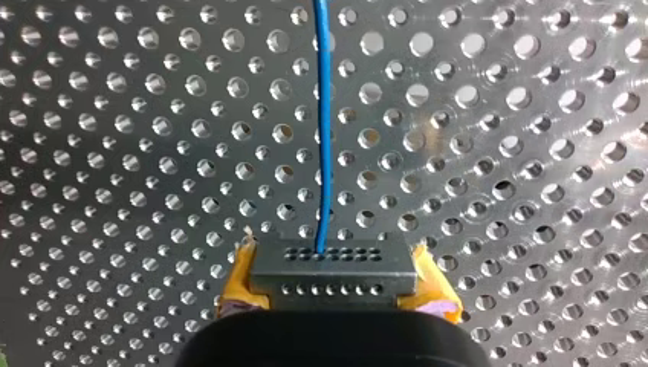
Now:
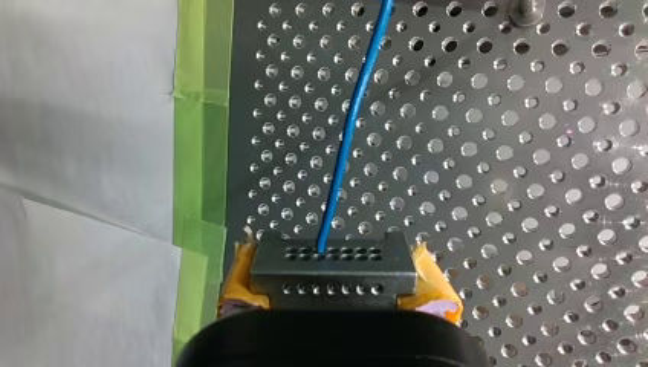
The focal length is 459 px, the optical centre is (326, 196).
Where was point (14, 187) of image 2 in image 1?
out of view
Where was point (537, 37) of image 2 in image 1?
out of view
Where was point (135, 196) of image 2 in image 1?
out of view
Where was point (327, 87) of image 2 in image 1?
out of view
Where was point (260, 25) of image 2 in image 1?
out of view
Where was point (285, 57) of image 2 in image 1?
out of view
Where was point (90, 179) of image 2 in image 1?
out of view
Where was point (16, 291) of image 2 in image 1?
out of view
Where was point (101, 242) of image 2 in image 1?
out of view
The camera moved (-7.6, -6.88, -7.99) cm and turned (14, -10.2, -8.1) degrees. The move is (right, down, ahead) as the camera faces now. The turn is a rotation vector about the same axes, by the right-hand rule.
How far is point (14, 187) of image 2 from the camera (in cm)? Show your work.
Same point in image 1: out of view, so can't triangulate
Estimated depth ≈ 46.5 cm
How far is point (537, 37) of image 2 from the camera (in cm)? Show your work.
Same point in image 1: out of view, so can't triangulate
Estimated depth ≈ 25.7 cm
